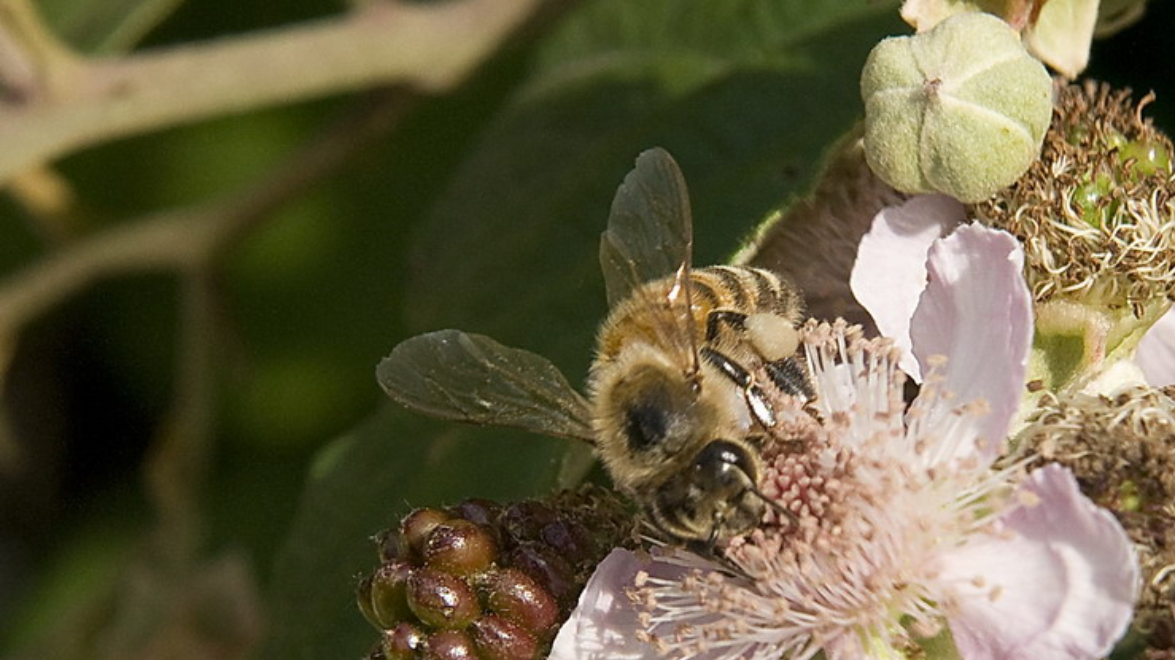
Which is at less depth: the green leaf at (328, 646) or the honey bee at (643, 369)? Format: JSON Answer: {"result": "honey bee"}
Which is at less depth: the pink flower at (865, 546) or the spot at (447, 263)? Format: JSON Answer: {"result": "pink flower at (865, 546)"}
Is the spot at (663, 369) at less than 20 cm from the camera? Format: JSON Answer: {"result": true}
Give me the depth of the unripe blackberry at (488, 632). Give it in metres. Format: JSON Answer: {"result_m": 0.126}
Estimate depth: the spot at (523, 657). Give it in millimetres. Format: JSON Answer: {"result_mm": 127}
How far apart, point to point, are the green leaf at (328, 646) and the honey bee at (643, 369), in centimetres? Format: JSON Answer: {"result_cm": 3.3}
